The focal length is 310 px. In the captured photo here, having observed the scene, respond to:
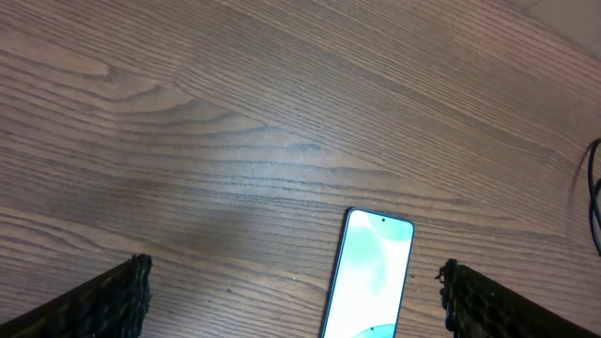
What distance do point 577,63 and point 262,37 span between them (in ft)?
1.414

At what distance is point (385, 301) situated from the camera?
0.960ft

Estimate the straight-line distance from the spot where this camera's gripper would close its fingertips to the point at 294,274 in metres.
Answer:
0.190

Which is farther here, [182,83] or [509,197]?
[509,197]

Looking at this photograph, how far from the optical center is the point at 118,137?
0.240m

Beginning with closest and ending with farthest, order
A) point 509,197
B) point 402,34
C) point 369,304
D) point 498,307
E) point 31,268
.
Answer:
point 498,307, point 31,268, point 369,304, point 402,34, point 509,197

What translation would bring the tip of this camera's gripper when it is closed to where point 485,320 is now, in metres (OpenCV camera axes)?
(0.048, 0.005, -0.018)

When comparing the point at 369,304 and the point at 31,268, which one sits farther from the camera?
the point at 369,304

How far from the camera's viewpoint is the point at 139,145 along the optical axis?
24.4cm

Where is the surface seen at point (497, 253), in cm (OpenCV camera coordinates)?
(22.6, 9.6, 34.8)

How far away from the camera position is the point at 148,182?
24.4 cm

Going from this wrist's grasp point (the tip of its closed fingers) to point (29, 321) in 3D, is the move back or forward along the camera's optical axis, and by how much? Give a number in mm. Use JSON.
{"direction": "back", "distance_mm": 36}

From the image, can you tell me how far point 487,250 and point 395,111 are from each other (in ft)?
0.630

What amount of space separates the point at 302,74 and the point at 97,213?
0.209 metres

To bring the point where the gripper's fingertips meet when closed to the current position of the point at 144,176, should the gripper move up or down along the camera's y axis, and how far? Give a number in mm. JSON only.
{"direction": "up", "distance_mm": 28}

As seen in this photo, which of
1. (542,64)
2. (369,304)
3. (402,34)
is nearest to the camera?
(369,304)

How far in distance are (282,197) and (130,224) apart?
125 millimetres

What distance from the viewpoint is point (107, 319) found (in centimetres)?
7.7

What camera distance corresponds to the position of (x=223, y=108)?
0.871ft

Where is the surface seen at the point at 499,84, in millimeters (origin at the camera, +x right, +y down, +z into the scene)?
(239, -103, 365)

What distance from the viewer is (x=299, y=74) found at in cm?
28.8

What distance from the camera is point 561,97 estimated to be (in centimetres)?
39.6

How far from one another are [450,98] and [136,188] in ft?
1.078

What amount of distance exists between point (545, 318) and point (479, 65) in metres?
0.369

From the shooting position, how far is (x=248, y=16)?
27.7cm

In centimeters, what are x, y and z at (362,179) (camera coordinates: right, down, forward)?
(6.0, 1.0, 30.2)
